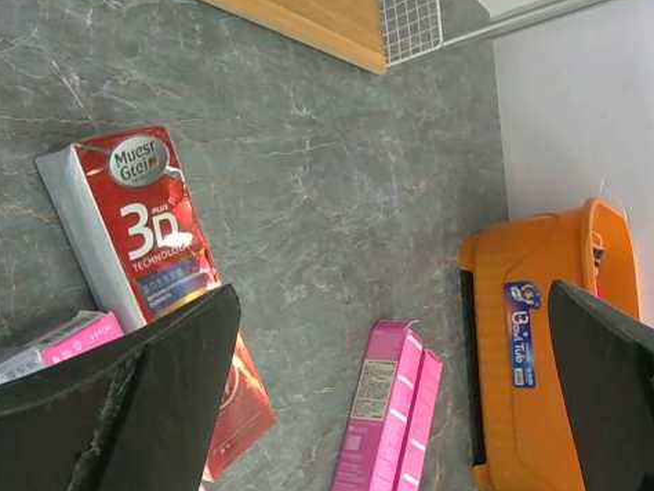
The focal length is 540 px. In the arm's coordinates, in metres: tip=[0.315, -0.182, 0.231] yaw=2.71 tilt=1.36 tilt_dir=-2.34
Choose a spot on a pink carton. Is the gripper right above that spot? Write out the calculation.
Pink carton: at (364, 480)
Where the gripper would land: (42, 339)
Offset right in the picture ≈ 0.252 m
Offset up in the picture ≈ -0.090 m
Picture right, in the arm's axes = (cos(yaw), sin(yaw)) = (cos(2.71), sin(2.71)) = (-0.908, 0.418)
Picture up, in the arm's axes = (-sin(yaw), cos(yaw)) = (-0.418, -0.908)
Move = offset right × picture right + offset up × picture up = 0.252 × (-0.908, 0.418) + (-0.090) × (-0.418, -0.908) = (-0.191, 0.187) m
Goal = tip + move = (0.315, -0.182) + (-0.191, 0.187) = (0.124, 0.005) m
Length of the move = √((-0.191)² + 0.187²) = 0.267 m
Lined up (within 0.02 m)? 0.267 ≥ 0.02, so no
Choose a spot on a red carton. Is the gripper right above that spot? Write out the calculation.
Red carton: at (116, 186)
Where the gripper would land: (42, 339)
Offset right in the picture ≈ 0.013 m
Offset up in the picture ≈ 0.077 m
Picture right, in the arm's axes = (cos(yaw), sin(yaw)) = (cos(2.71), sin(2.71)) = (-0.908, 0.418)
Picture up, in the arm's axes = (-sin(yaw), cos(yaw)) = (-0.418, -0.908)
Move = offset right × picture right + offset up × picture up = 0.013 × (-0.908, 0.418) + 0.077 × (-0.418, -0.908) = (-0.044, -0.064) m
Goal = tip + move = (0.315, -0.182) + (-0.044, -0.064) = (0.271, -0.246) m
Length of the move = √((-0.044)² + (-0.064)²) = 0.078 m
Lined up (within 0.02 m)? 0.078 ≥ 0.02, so no
